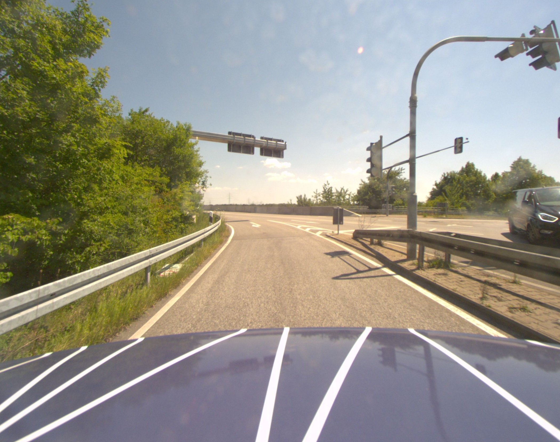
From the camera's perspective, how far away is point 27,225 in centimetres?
350

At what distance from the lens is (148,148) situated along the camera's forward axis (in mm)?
12605

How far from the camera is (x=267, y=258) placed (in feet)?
25.2

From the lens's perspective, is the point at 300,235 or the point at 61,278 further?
the point at 300,235

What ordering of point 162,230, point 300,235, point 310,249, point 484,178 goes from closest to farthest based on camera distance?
1. point 310,249
2. point 162,230
3. point 300,235
4. point 484,178

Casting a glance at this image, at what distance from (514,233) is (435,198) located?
26631 mm

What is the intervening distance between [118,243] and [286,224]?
14.2m

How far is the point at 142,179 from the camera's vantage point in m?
7.38

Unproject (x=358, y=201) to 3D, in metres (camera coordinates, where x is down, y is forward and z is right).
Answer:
(-2.86, 34.59, 11.39)

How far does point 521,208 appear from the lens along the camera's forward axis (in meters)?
8.52

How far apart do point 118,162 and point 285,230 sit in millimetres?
10810

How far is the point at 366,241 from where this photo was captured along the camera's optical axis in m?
8.15

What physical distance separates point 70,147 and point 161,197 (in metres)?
7.80

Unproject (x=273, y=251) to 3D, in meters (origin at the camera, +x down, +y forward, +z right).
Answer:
(1.07, 8.83, -0.21)

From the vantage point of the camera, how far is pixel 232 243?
1090 centimetres

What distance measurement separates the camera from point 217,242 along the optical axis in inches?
396

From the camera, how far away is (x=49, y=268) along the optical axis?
408 cm

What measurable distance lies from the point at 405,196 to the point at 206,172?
1035 inches

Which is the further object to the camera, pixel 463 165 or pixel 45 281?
pixel 463 165

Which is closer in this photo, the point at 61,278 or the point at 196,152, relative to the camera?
the point at 61,278

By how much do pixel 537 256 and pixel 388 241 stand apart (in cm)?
447

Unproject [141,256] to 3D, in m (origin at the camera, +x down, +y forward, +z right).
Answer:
(0.98, 6.93, -3.85)

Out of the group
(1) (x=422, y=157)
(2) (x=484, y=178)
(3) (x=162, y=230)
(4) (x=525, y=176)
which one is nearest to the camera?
(3) (x=162, y=230)
